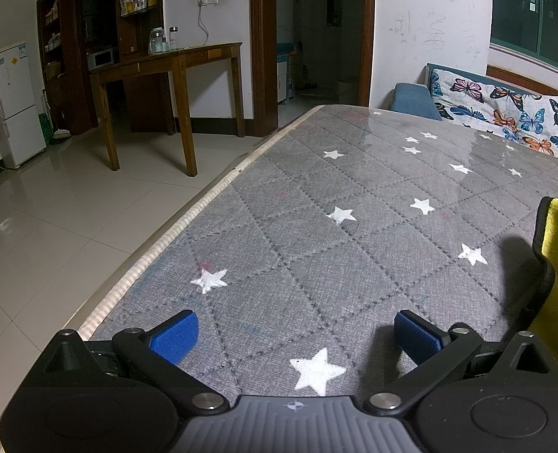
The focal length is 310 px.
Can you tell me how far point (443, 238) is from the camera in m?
0.213

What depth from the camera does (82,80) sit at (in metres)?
2.695

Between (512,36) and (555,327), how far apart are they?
9.763 ft

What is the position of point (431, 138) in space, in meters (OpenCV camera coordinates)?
(0.228, -0.136, 0.410)

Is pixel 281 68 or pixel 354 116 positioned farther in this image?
pixel 281 68

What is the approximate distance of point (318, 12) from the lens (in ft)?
10.826

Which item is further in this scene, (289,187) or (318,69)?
(318,69)

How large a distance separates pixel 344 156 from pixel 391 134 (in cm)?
12.6

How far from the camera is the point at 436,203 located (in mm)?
257

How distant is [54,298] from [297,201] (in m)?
1.263

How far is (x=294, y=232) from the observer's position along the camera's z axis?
0.226 metres

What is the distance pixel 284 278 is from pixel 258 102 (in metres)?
2.272

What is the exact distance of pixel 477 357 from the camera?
0.250 feet

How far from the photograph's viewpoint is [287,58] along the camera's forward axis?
2931 mm

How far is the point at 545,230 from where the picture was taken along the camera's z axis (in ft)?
0.480

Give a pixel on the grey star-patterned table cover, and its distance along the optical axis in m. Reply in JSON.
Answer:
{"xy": [336, 238], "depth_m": 0.219}

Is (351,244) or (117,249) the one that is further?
(117,249)

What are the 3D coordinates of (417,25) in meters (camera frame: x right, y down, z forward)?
(0.861, -1.314, 1.507)
